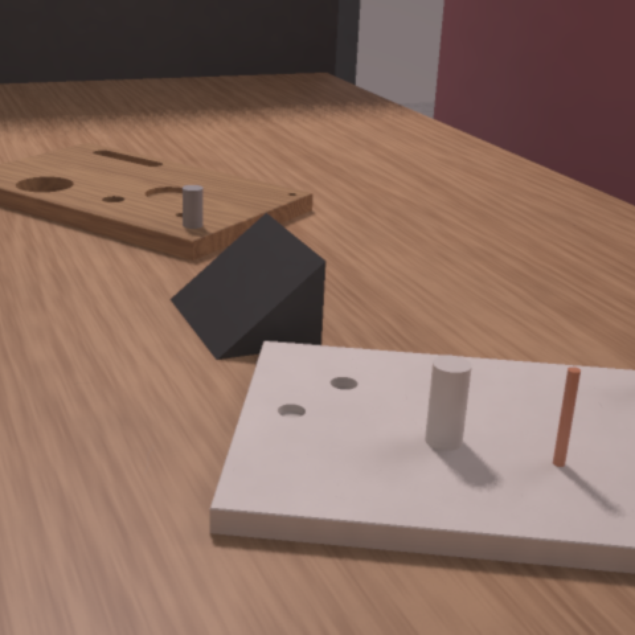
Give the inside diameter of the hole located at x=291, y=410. 0.012 m.
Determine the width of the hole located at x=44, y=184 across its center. 0.039 m.
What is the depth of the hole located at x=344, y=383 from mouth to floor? 0.005 m.
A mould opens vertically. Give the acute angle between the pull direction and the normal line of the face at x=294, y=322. 90 deg.
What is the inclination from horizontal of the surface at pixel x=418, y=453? 0 deg.
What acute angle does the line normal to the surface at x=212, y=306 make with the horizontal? 51 deg.
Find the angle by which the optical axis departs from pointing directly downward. 67 deg.
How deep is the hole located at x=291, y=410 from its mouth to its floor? 0.003 m.
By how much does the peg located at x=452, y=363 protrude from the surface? 0.034 m.
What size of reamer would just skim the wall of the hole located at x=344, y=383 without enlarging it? 0.012 m.
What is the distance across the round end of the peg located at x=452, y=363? 0.015 m.
